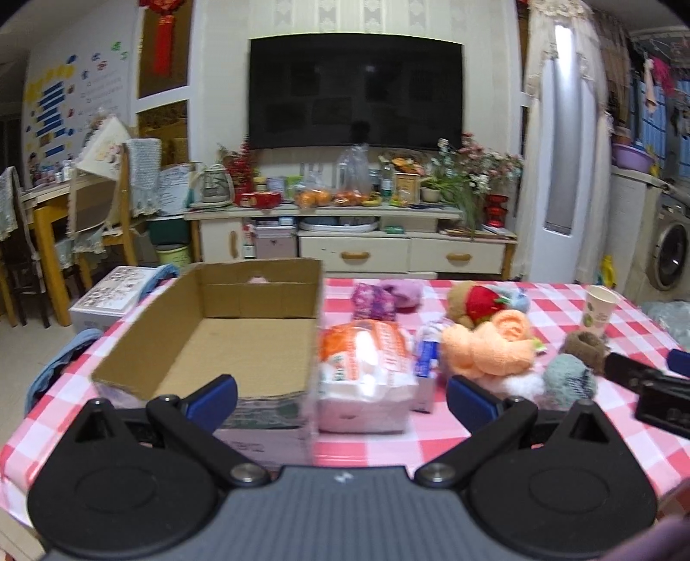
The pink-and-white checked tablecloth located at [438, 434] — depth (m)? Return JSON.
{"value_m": 0.30}

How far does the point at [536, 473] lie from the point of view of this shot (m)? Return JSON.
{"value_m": 0.05}

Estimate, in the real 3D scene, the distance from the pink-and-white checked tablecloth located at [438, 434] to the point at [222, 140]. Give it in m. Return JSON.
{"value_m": 1.81}

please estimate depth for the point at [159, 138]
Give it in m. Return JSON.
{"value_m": 1.57}

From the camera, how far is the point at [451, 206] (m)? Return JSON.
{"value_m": 1.55}

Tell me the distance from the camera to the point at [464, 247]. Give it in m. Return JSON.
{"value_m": 1.51}

